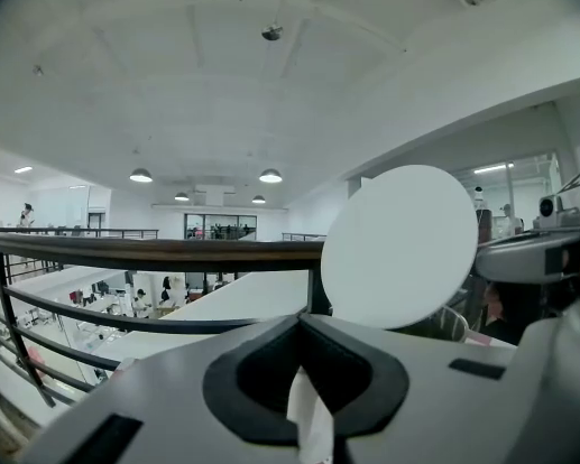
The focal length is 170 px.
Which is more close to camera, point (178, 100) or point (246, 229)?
point (178, 100)
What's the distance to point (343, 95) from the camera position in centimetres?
266
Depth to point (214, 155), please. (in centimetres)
479
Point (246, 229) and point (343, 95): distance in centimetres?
513
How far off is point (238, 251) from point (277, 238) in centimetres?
601
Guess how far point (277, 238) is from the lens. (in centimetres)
640
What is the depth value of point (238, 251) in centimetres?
41
